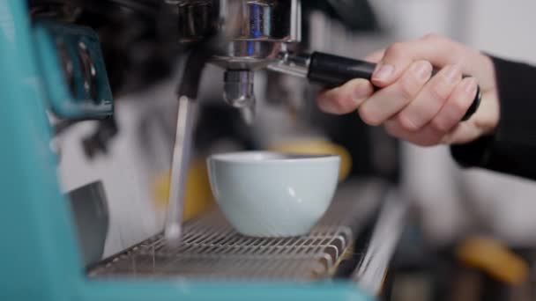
sensor-to-spot at pixel column 216, row 15 distance: 21 inches
sensor-to-black portafilter handle distance: 23 inches
sensor-to-white ceramic cup distance: 21 inches
sensor-to-spot at pixel column 502, row 137 distance: 27 inches
sensor-to-spot at pixel column 419, row 105 distance: 24 inches
sensor-to-spot at pixel column 78, row 74 distance: 19 inches
point-to-point distance the white ceramic cup @ column 273, row 190–the black portafilter handle @ column 356, row 69: 4 inches
